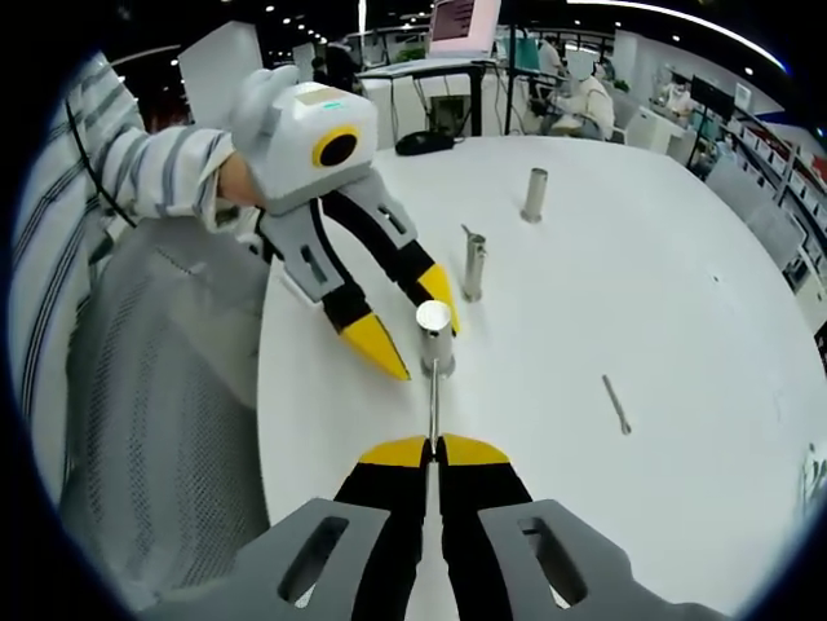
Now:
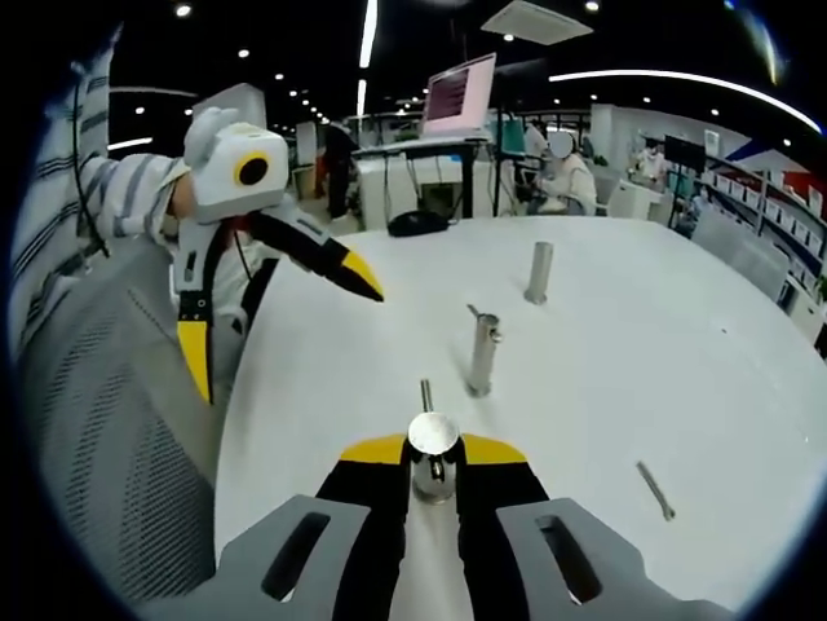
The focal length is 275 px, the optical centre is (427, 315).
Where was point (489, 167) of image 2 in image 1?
[501, 81]
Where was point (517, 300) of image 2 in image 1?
[513, 216]
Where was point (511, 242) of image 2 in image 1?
[516, 159]
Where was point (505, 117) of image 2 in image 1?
[519, 33]
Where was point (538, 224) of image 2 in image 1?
[546, 144]
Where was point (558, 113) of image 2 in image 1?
[579, 33]
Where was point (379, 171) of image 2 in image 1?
[385, 90]
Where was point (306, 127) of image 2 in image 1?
[304, 48]
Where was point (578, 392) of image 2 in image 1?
[557, 305]
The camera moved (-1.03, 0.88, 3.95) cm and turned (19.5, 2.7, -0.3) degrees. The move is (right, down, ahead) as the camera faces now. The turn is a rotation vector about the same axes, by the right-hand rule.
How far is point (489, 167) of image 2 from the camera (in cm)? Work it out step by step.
Same point in image 1: (501, 81)
Lens distortion: too large to triangulate
Estimated depth ≈ 175.7 cm
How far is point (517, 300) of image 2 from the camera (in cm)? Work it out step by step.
Same point in image 1: (513, 216)
Lens distortion: too large to triangulate
Estimated depth ≈ 28.9 cm
